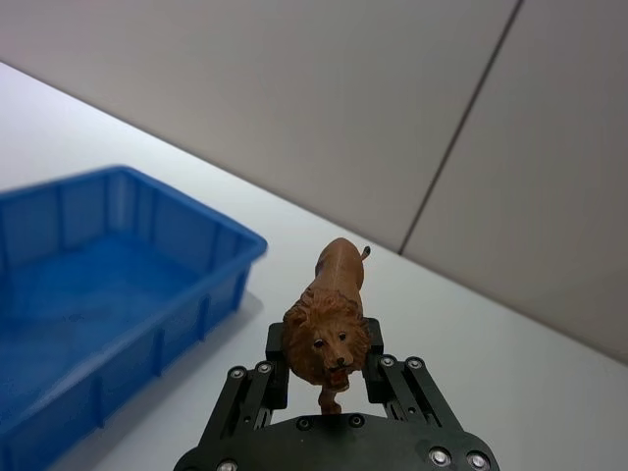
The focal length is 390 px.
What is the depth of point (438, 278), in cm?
51.2
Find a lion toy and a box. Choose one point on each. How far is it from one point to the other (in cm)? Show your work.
Lion toy: at (332, 316), depth ≈ 14.6 cm
Box: at (148, 294), depth ≈ 33.7 cm
Offset in the image plane ≈ 15.2 cm
Depth offset = 33.7 - 14.6 = 19.1 cm
Distance = √(offset in the image plane² + depth offset²) = √(15.2² + 19.1²) = 24.4 cm
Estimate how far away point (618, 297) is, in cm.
44.2
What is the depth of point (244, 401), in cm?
13.0
